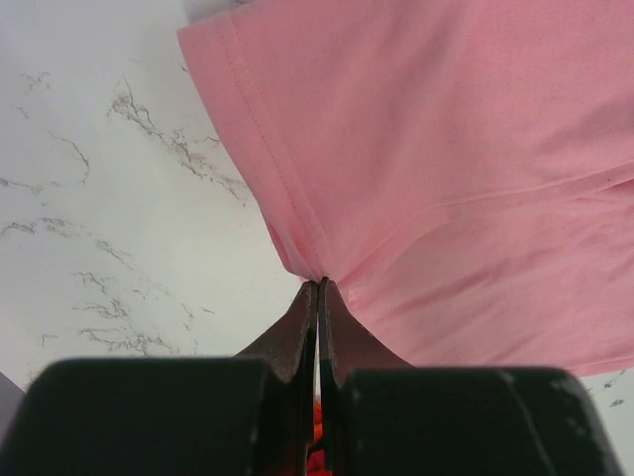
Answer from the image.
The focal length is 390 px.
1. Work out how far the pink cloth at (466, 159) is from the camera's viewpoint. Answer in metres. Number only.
0.202
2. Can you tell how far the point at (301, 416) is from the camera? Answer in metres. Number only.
0.050
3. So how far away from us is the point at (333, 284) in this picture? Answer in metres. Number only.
0.141
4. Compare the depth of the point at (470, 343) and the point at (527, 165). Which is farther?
point at (470, 343)
